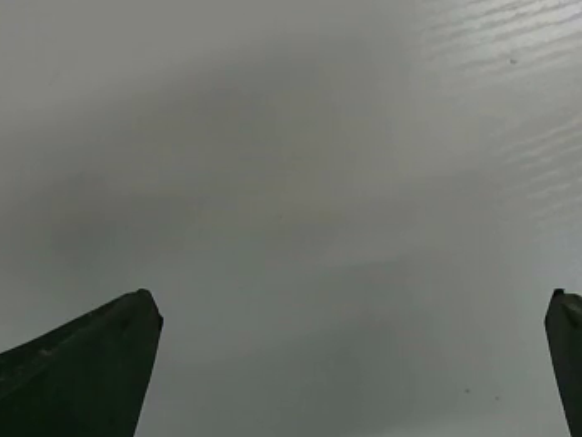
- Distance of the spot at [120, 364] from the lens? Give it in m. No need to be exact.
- 0.13 meters.
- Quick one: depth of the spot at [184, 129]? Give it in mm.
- 225 millimeters.
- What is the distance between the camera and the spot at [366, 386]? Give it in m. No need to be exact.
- 0.24 meters.
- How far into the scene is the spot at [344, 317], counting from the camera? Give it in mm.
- 231 millimeters.
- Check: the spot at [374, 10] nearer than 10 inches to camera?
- Yes.
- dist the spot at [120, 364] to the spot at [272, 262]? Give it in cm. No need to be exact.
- 10 centimeters.
